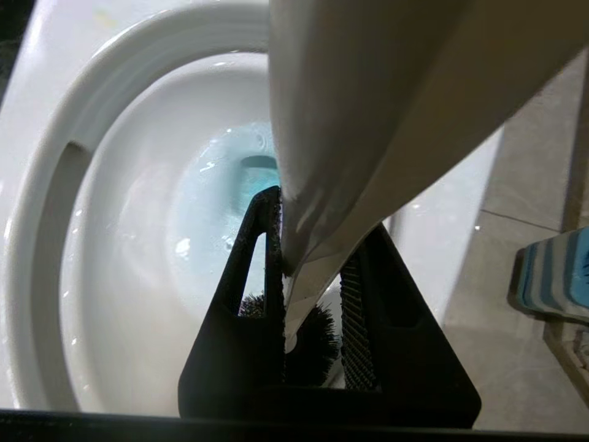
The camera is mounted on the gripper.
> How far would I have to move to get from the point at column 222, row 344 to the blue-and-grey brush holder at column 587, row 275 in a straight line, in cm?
Best guess: 58.8 centimetres.
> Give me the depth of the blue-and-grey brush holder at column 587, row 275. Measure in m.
The camera is 0.519 metres from the blue-and-grey brush holder at column 587, row 275.
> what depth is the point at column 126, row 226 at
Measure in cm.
39.7 centimetres from the camera.
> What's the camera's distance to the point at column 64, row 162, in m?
I'd say 0.324 metres.
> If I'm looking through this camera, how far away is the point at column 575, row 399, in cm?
62.7 centimetres from the camera.
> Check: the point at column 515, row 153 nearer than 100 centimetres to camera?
yes
